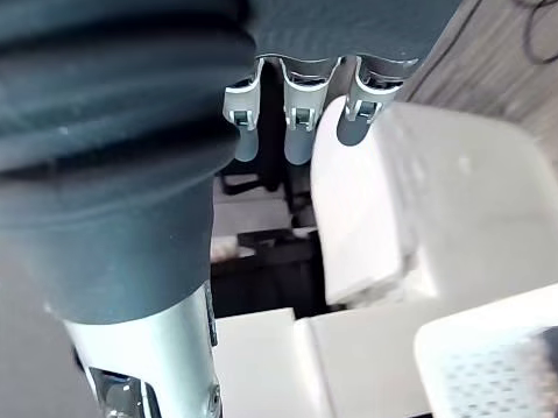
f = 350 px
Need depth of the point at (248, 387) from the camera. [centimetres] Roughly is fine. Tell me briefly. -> I'd estimate 46 cm.
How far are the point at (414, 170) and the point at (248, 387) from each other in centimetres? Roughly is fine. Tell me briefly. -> ~46 cm
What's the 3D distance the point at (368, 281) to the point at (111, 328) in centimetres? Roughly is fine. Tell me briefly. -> Looks like 70 cm.
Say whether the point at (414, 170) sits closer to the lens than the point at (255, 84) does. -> nope
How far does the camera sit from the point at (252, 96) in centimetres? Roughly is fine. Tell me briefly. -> The depth is 14 cm.
